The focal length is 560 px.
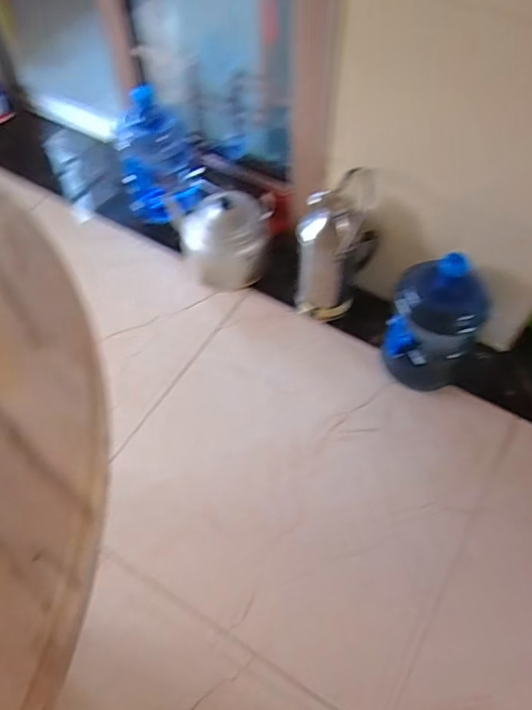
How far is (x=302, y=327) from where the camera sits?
1537 millimetres

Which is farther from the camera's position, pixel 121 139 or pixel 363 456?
pixel 121 139

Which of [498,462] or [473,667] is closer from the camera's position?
[473,667]

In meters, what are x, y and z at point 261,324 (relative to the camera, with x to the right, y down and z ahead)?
(-0.013, -0.084, 1.560)

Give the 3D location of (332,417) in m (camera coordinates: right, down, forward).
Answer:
(0.166, 0.155, 1.407)

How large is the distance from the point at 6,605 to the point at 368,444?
39.13 inches

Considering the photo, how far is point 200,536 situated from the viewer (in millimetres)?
1283

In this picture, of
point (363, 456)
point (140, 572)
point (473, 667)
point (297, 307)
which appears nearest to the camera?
point (473, 667)

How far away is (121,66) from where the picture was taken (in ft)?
5.436

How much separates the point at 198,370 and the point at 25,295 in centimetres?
82.1

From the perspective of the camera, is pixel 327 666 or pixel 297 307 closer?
pixel 327 666

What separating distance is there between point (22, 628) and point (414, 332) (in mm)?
1017

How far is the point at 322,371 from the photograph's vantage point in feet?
4.823

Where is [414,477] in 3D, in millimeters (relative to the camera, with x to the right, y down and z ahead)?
(348, 288, 1325)

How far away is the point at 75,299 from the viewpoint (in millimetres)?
686

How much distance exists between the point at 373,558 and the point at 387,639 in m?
0.161

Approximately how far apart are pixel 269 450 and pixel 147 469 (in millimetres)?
294

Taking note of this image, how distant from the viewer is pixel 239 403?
1447 millimetres

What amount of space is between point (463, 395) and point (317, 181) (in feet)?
2.115

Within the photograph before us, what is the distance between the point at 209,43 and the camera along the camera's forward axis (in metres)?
1.551

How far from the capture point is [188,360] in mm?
1513

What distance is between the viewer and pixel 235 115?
5.480ft

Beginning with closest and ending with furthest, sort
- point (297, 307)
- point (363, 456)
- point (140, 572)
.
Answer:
point (140, 572) < point (363, 456) < point (297, 307)
